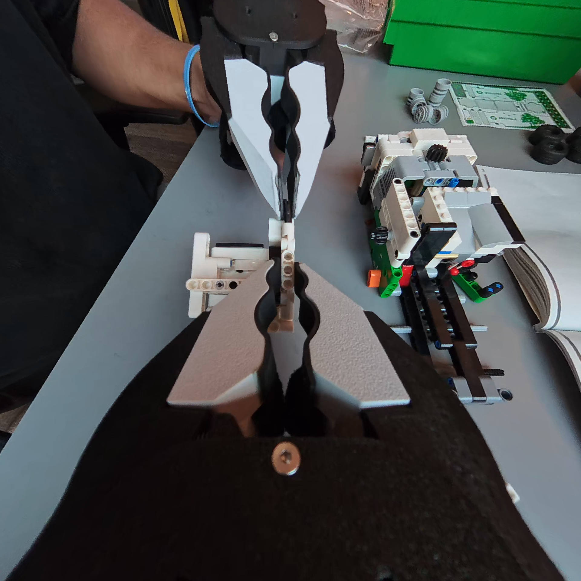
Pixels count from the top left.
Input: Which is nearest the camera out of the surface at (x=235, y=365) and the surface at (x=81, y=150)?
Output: the surface at (x=235, y=365)
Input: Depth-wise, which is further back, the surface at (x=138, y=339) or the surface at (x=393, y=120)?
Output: The surface at (x=393, y=120) is more distant.
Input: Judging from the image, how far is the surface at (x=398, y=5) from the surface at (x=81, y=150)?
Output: ~44.4 centimeters
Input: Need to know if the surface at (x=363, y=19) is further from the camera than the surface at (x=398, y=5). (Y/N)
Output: Y
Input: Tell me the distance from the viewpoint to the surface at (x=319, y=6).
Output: Its depth is about 16.2 centimeters.
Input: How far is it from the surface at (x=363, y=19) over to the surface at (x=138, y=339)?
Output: Around 56.4 centimeters, point to point.
